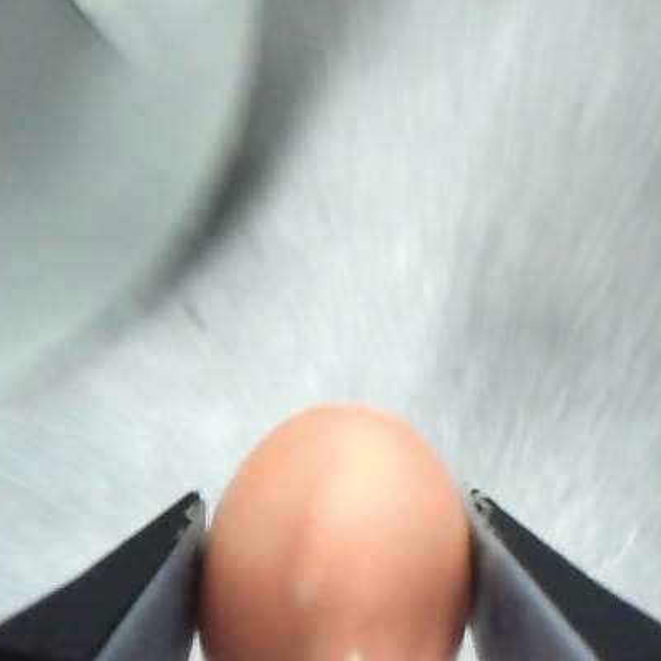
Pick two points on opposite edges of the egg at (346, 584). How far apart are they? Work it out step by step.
Real span ≈ 4.1 cm
Edge pixels: (201, 584), (470, 584)
Apparent span = 470 - 201 = 269 px
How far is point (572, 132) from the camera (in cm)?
23.2
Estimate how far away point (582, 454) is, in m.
0.228
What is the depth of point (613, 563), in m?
0.226
